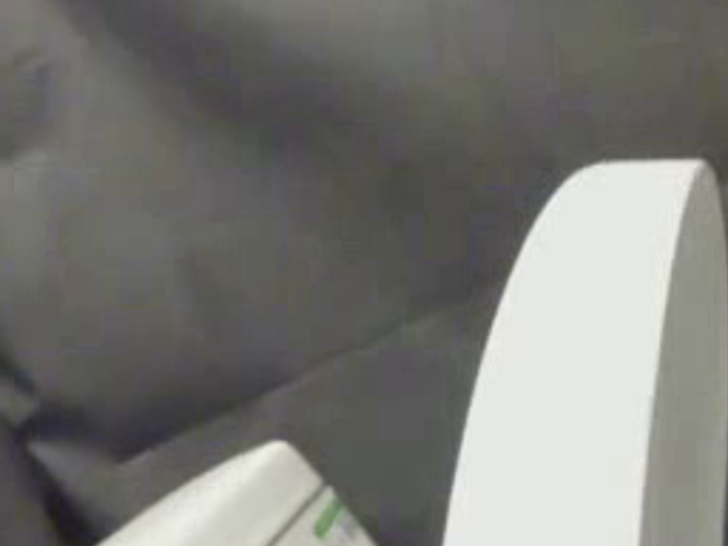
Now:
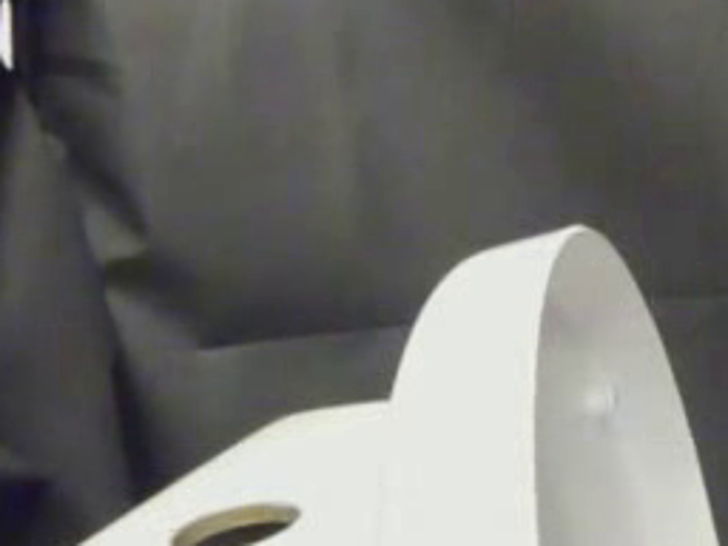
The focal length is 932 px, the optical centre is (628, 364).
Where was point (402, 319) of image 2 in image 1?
[280, 382]
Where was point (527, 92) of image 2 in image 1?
[295, 151]
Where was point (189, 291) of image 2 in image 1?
[87, 422]
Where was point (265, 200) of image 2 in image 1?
[132, 321]
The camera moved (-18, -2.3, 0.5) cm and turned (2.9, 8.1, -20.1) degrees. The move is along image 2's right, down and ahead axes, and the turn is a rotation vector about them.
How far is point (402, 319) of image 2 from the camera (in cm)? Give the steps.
In image 1: (280, 382)
Lens distortion: too large to triangulate
Estimated depth: about 58.8 cm
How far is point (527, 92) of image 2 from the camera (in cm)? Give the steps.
In image 1: (295, 151)
Lens distortion: too large to triangulate
Estimated depth: about 57.2 cm
